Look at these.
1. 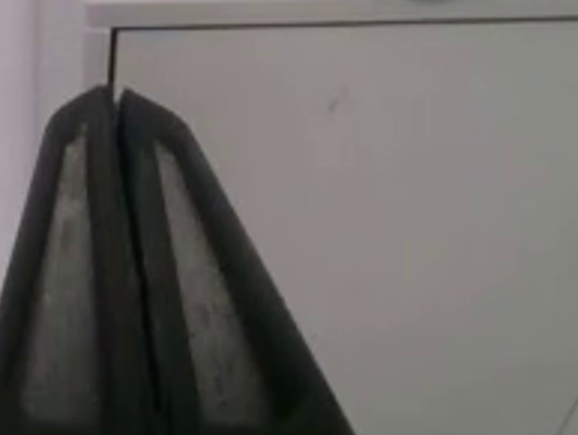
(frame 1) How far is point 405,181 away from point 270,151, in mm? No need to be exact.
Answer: 54 millimeters
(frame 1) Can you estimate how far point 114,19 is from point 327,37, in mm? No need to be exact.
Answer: 67 millimeters
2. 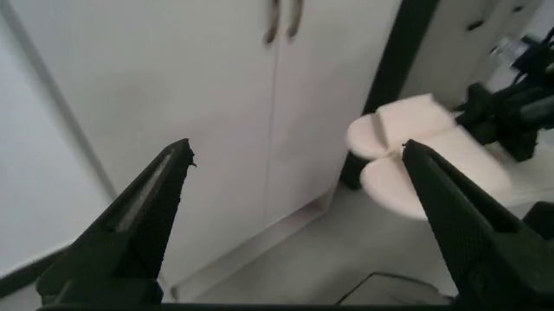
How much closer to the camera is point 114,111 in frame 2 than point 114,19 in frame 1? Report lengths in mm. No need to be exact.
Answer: 67 millimeters
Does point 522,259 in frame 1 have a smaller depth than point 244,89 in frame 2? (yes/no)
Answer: No
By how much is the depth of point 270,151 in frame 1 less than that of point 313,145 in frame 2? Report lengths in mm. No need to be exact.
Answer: 134 millimeters
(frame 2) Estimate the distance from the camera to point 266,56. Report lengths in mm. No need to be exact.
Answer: 284 millimeters
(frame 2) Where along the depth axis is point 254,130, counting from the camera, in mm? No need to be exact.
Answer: 338 millimeters
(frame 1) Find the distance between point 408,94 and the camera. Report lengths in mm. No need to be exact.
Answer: 332 millimeters
